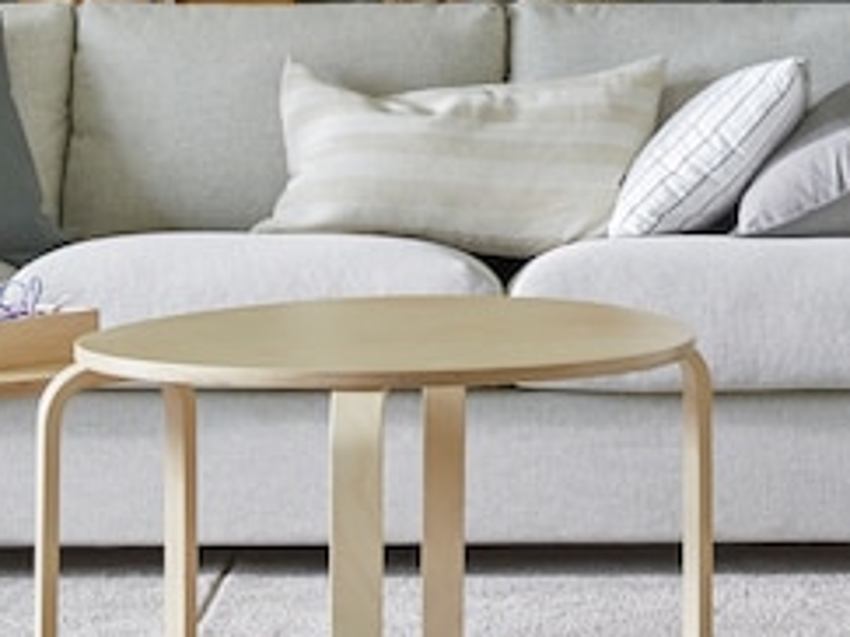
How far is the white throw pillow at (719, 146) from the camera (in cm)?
390.8
